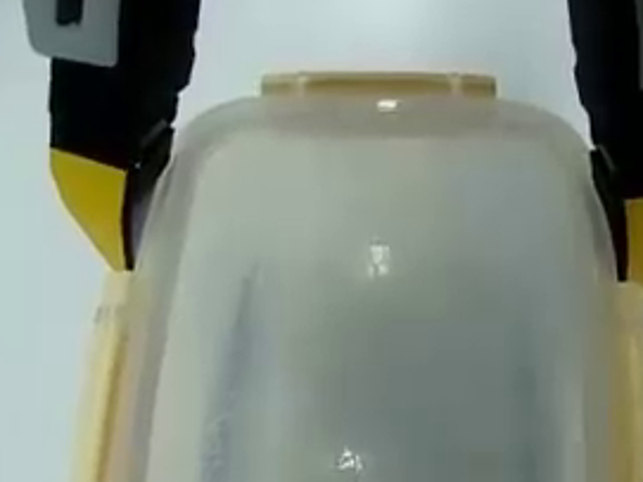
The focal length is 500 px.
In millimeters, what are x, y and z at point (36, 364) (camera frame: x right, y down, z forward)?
(-119, 43, 180)

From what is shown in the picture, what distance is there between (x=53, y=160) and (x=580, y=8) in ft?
0.37

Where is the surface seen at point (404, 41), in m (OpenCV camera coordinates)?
(0.040, -0.107, 0.250)

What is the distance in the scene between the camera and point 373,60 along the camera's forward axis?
0.24 m

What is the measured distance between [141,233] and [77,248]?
9.9 cm

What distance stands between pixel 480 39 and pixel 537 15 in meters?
0.05

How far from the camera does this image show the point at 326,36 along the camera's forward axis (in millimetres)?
259

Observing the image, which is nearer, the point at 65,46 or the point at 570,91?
the point at 65,46

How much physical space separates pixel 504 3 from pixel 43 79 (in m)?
0.29

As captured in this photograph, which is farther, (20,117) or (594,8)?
(20,117)

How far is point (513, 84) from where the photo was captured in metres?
0.23

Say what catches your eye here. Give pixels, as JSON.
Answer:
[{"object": "side latches", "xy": [98, 409]}]

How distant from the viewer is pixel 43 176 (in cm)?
23.6

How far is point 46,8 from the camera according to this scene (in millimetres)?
82

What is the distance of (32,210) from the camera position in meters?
0.23

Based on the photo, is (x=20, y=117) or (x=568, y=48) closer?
(x=568, y=48)

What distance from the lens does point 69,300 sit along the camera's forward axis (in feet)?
0.63

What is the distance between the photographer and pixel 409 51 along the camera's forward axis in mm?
245
